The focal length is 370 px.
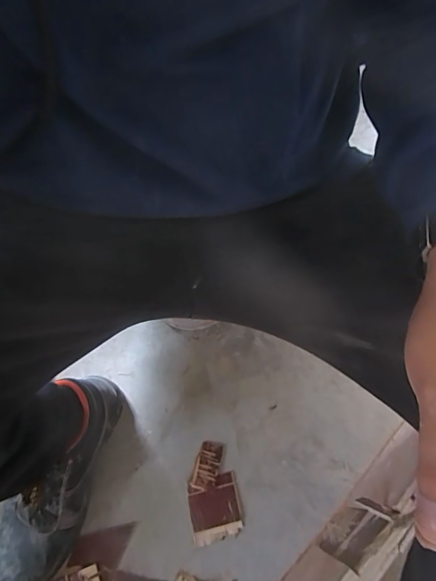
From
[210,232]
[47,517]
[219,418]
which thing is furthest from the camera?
[219,418]

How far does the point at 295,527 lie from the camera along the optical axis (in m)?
0.53

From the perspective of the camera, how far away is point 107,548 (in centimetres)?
52.7

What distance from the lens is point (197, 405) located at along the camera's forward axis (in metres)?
0.61

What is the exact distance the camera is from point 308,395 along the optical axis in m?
0.62

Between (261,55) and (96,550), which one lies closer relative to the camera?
(261,55)

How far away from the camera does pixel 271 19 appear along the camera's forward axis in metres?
0.21

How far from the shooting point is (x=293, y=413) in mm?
606

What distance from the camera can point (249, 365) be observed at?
64.1 cm

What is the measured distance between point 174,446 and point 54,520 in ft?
0.60

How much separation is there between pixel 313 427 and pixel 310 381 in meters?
0.07

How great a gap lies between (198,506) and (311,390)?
250 millimetres

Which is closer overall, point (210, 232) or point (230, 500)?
point (210, 232)

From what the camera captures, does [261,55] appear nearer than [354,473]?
Yes

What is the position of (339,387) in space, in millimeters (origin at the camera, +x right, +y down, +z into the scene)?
(202, 161, 623)

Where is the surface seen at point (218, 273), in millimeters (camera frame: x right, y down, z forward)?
(0, -13, 282)

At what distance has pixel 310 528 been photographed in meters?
0.54

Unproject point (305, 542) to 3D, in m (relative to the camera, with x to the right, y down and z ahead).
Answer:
(0.124, 0.356, 0.528)

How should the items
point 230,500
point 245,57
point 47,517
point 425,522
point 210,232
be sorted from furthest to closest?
point 230,500
point 47,517
point 210,232
point 245,57
point 425,522

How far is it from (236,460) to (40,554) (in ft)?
0.93

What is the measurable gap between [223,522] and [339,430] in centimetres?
22.4

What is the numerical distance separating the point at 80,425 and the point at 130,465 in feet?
0.46

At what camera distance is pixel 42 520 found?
1.604 feet
